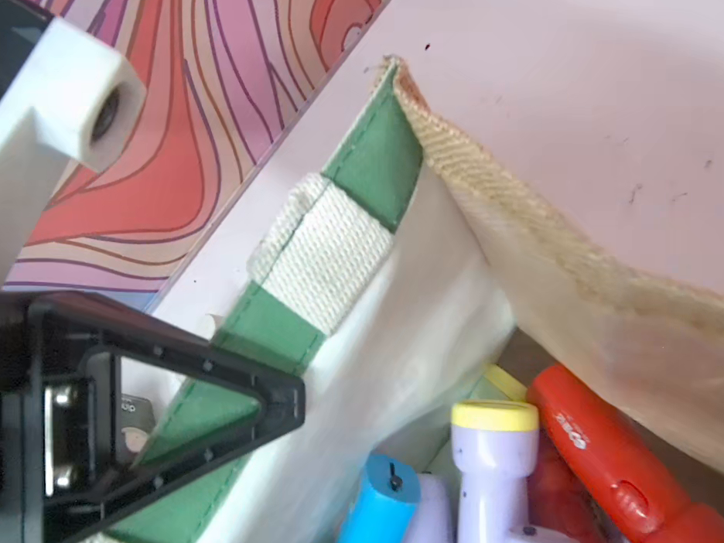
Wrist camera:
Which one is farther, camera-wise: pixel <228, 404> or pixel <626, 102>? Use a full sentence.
Between pixel <228, 404> and pixel <626, 102>, the object deeper in the scene is pixel <626, 102>.
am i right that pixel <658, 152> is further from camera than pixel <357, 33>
no
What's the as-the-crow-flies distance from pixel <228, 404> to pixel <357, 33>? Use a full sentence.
Pixel <357, 33> lies at a distance from pixel <228, 404> of about 0.523 m.
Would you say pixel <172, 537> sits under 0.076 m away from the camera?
no
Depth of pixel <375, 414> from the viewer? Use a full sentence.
Along the camera's viewing axis, pixel <375, 414> is 0.246 m out.
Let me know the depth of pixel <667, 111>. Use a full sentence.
The depth of pixel <667, 111> is 0.378 m.
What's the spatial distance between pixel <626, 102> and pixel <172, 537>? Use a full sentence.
The actual distance between pixel <626, 102> and pixel <172, 537> is close to 0.403 m.
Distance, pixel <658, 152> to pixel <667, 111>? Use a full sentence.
Going straight from pixel <658, 152> to pixel <667, 111> covers 0.034 m.
